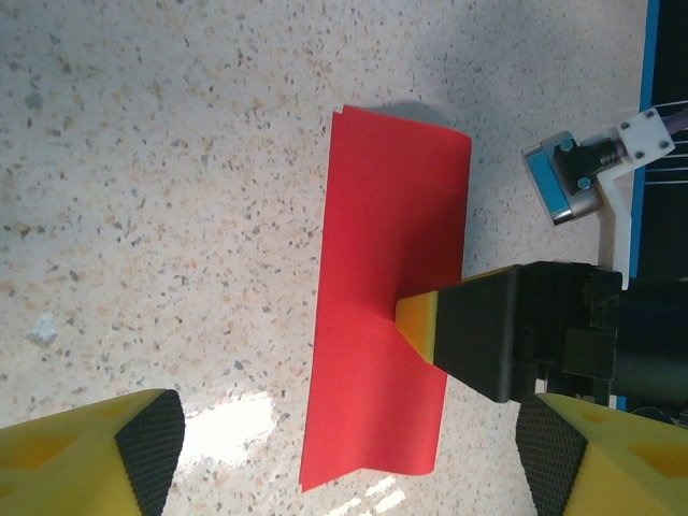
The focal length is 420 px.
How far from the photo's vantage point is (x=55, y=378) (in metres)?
0.134

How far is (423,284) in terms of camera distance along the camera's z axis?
0.248 m

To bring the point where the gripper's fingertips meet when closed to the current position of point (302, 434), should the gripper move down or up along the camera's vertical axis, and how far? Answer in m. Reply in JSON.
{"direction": "down", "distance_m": 0.053}

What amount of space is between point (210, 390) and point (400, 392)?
0.117 metres

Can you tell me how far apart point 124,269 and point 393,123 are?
0.155 m

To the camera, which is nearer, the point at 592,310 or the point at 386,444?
the point at 592,310

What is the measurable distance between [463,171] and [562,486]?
215mm

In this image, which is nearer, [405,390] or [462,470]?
[405,390]

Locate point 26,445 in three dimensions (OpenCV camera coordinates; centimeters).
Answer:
(-5.3, 3.1, 6.9)

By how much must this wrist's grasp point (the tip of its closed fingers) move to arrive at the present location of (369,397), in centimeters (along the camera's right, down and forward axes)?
(1.3, 4.4, 14.0)

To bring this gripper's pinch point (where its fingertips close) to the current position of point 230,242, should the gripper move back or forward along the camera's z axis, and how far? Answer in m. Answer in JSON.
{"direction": "forward", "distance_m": 0.079}

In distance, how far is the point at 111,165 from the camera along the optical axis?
0.140 metres

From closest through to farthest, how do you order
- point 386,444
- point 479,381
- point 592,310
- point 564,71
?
point 592,310 → point 479,381 → point 386,444 → point 564,71

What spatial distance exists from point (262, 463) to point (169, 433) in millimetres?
118

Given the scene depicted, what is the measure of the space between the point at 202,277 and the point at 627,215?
7.21 inches

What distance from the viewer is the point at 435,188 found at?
0.250 metres

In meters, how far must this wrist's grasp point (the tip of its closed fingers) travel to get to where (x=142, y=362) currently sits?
0.096

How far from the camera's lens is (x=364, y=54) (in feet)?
0.696

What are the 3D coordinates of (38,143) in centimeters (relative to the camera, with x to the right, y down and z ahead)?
(-9.3, -3.5, 12.6)

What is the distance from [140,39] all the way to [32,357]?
4.36 inches

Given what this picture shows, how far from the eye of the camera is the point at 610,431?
0.071 metres

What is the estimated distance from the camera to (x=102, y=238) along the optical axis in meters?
0.140

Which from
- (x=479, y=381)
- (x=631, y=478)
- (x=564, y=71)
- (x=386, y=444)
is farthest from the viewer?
(x=564, y=71)

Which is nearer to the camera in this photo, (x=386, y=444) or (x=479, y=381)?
(x=479, y=381)

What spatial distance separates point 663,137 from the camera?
0.177 m

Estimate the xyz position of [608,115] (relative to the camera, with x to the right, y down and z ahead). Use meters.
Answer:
(0.297, -0.159, 0.465)

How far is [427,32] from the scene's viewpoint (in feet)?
0.800
